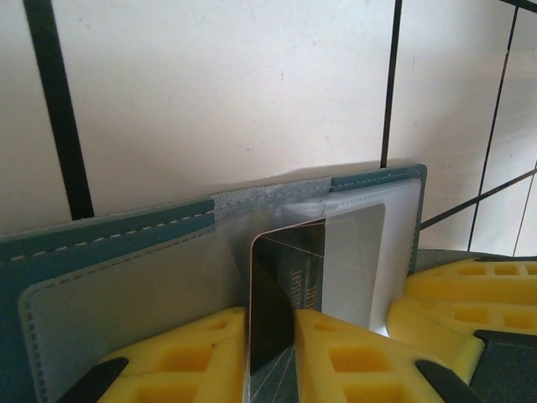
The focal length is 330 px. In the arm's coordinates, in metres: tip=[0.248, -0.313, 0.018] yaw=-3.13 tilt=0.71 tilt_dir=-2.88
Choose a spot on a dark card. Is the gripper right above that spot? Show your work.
Dark card: at (285, 278)
Spot straight below the gripper: (271, 324)
Error right in the image ≈ 0.002 m
Error up in the image ≈ 0.015 m
Image right, in the arm's axes = (cos(yaw), sin(yaw)) = (cos(-3.13), sin(-3.13)) = (-1.000, -0.012)
Image up, in the arm's axes = (-sin(yaw), cos(yaw)) = (0.012, -1.000)
Move = error right × image right + error up × image up = 0.002 × (-1.000, -0.012) + 0.015 × (0.012, -1.000) = (-0.002, -0.015) m
Goal = tip + move = (0.248, -0.313) + (-0.002, -0.015) = (0.246, -0.328) m
Distance to move = √((-0.002)² + (-0.015)²) = 0.015 m
Lined up (within 0.02 m)? 0.015 < 0.02, so yes
